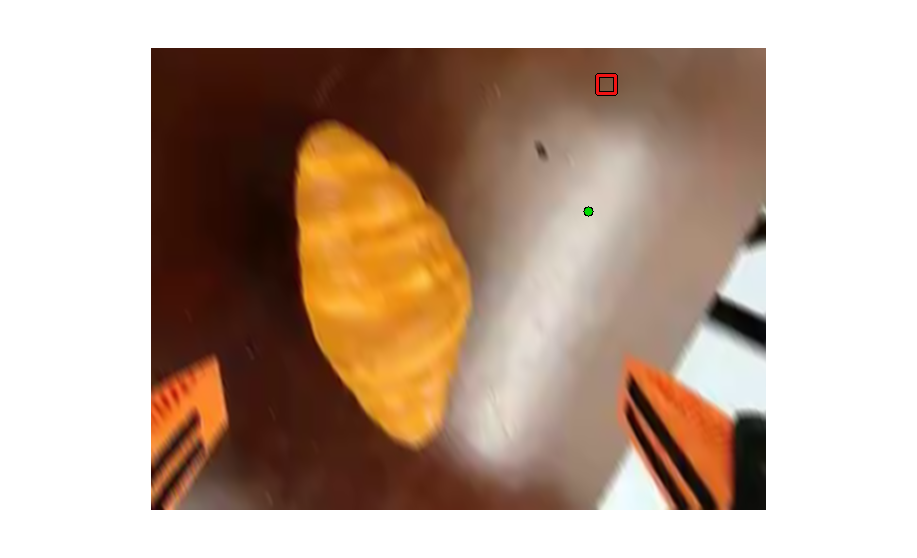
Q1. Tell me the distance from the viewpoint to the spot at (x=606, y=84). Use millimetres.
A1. 243mm

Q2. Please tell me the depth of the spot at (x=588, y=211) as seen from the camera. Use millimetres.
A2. 262mm

